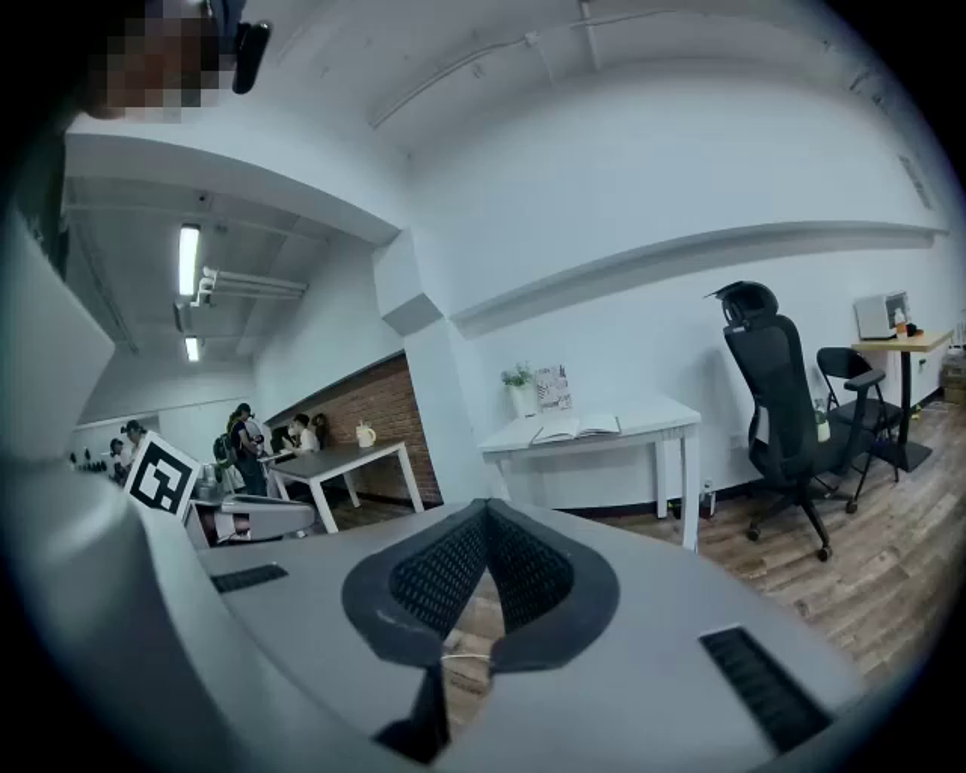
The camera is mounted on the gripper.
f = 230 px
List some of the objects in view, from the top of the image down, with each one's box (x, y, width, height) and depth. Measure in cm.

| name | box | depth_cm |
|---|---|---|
| potted green plant | [501, 362, 38, 56] | 130.8 |
| small wooden table | [478, 394, 222, 157] | 60.8 |
| open book | [531, 414, 89, 30] | 78.9 |
| beige kettle | [356, 423, 21, 25] | 162.3 |
| small wooden table | [270, 441, 154, 92] | 134.0 |

